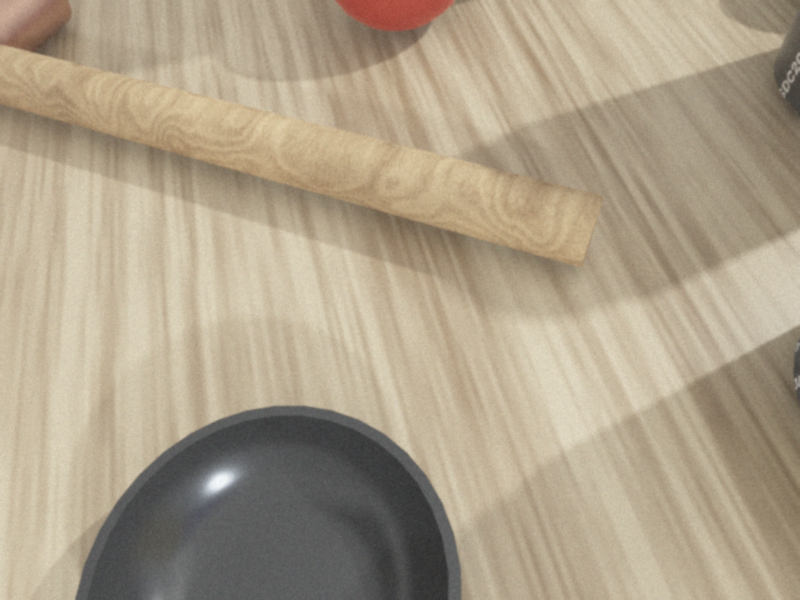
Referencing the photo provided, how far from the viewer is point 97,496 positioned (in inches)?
7.62

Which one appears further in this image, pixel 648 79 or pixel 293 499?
pixel 648 79

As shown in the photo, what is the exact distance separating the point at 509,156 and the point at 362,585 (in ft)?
0.546

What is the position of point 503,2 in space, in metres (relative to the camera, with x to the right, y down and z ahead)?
(0.050, -0.143, 0.316)

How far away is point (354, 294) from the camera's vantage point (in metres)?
0.228

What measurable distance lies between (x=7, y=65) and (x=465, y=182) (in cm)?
20.0

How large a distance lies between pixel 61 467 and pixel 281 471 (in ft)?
0.231

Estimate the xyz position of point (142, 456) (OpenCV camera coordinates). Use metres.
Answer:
(-0.078, 0.047, 0.200)

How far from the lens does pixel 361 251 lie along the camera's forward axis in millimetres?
238

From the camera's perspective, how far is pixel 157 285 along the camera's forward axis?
235 mm

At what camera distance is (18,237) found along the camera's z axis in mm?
252

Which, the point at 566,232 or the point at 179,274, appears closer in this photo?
the point at 566,232

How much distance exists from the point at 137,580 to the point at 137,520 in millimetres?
15

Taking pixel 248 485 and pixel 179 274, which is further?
pixel 179 274

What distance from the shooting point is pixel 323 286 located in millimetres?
230

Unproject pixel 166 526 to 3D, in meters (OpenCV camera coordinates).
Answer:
(-0.062, 0.061, 0.176)

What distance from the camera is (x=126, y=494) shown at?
17.0 cm

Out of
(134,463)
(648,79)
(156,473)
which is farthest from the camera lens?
(648,79)

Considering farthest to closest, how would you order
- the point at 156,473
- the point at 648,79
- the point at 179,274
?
the point at 648,79, the point at 179,274, the point at 156,473

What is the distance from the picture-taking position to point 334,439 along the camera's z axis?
18.1cm

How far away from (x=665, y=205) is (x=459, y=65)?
4.40 inches

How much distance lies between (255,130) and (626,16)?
7.22 inches

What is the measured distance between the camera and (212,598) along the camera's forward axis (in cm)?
17.2
